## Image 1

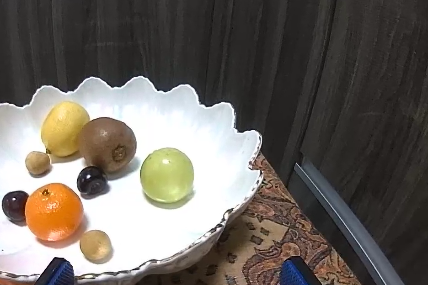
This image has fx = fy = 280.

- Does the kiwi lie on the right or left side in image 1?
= left
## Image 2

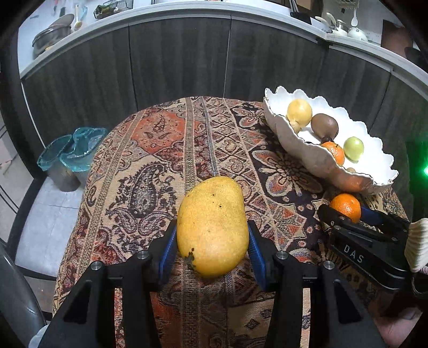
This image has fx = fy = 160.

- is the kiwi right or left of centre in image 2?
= right
